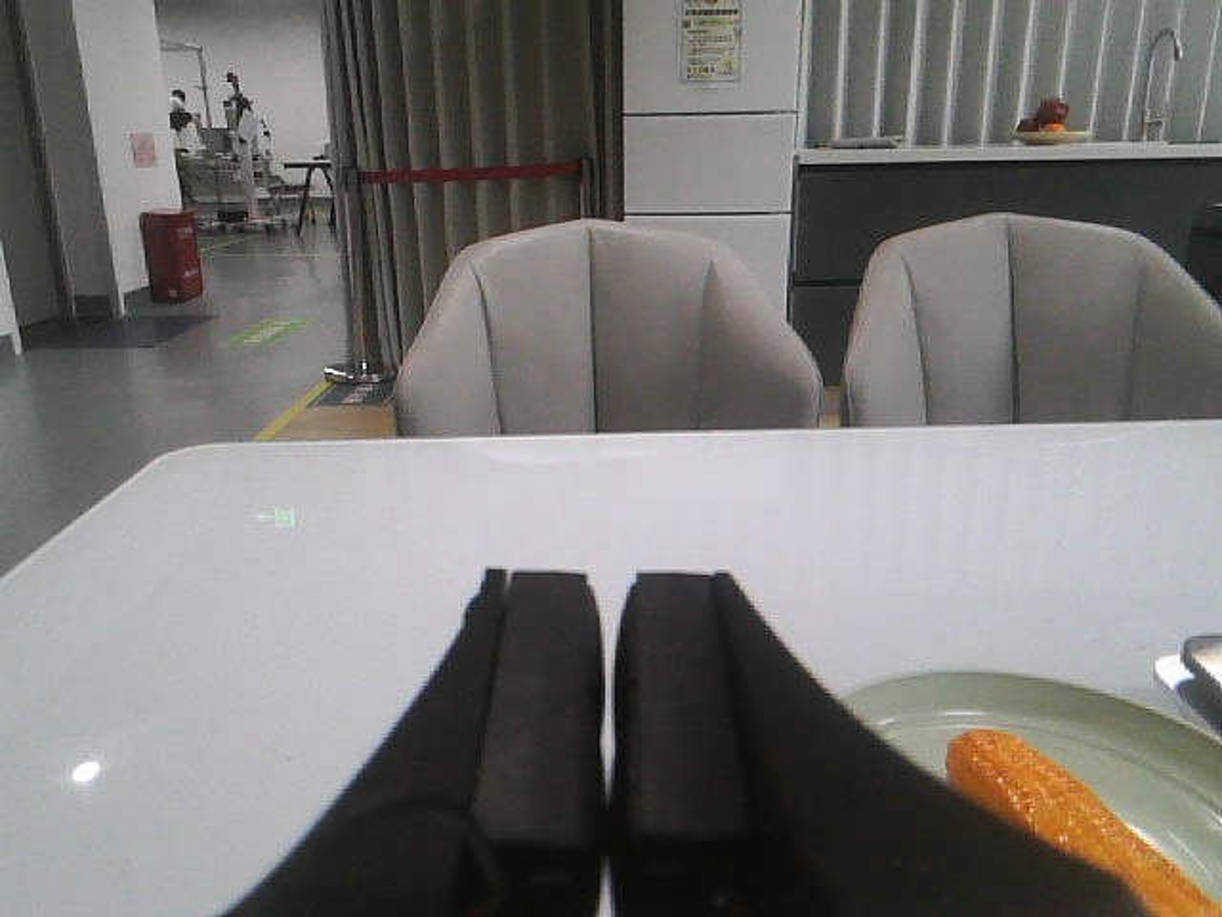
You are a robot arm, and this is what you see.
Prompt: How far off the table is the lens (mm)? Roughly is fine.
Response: The camera is at 279 millimeters.

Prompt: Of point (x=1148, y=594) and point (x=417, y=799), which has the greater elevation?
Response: It's point (x=417, y=799).

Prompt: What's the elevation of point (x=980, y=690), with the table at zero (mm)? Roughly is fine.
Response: It's 26 millimeters up.

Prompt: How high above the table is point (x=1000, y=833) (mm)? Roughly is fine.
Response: It's 230 millimeters up.

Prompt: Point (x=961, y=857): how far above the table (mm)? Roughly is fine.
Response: Its height is 231 millimeters.

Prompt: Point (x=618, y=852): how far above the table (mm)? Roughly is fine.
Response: Its height is 221 millimeters.

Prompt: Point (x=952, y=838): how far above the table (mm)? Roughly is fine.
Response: Its height is 230 millimeters.

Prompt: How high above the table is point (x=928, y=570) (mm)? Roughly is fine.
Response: It's 0 millimeters up.

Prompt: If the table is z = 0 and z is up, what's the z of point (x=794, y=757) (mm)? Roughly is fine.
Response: Its height is 230 millimeters.

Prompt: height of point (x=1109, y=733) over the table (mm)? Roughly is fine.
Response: Its height is 20 millimeters.

